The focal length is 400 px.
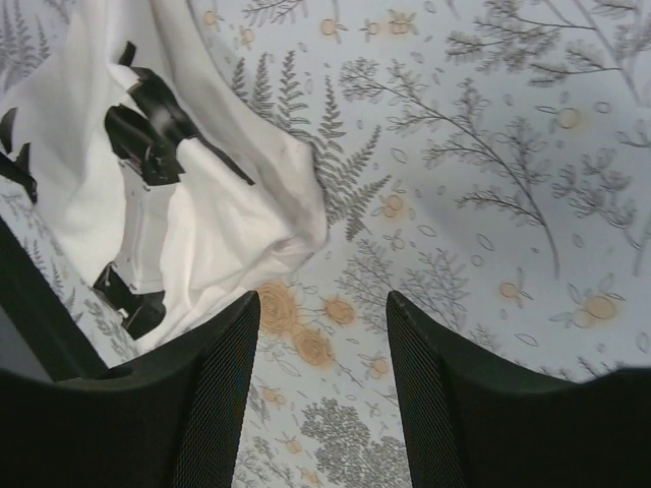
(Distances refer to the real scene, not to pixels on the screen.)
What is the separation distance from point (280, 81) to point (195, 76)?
2.75 inches

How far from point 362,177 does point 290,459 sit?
0.788ft

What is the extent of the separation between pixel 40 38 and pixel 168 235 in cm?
22.5

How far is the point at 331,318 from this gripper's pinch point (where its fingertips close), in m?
0.128

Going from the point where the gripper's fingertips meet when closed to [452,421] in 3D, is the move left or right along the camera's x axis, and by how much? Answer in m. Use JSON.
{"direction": "right", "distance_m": 0.024}

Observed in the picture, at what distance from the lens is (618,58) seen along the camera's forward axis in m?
0.170

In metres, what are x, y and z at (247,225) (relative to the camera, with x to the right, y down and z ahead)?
(-0.045, -0.013, 0.230)

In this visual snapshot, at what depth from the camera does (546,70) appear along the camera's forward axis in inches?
7.21

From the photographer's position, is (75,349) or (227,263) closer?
(227,263)

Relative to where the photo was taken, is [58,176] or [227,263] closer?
[227,263]

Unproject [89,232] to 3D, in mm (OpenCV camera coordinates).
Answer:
(-182, -12, 305)

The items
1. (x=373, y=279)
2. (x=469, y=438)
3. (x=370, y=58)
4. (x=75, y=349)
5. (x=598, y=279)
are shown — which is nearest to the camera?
(x=469, y=438)

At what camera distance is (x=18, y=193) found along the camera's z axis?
42.1 centimetres

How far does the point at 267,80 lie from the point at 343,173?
7.7 centimetres

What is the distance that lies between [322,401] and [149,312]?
0.501ft

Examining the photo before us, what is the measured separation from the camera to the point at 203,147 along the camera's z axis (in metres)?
0.217

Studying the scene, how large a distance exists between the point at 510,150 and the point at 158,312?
0.271m

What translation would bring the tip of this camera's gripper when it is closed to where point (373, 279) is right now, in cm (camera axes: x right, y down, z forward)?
(3.1, 0.0, 10.2)

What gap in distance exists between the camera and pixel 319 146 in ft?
0.808

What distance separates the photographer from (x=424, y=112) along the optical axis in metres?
0.212

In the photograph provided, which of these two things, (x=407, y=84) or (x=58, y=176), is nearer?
(x=407, y=84)

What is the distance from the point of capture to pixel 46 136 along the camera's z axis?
309 mm

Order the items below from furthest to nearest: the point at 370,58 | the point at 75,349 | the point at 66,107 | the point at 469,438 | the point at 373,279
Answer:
the point at 75,349, the point at 66,107, the point at 373,279, the point at 370,58, the point at 469,438

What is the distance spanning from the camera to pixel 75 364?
1.494ft

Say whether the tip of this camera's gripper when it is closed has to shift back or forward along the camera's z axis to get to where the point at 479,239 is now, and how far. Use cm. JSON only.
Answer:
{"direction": "forward", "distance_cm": 6.7}

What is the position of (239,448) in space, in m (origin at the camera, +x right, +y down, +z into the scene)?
(-0.077, 0.179, 0.355)

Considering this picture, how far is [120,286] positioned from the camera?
0.316m
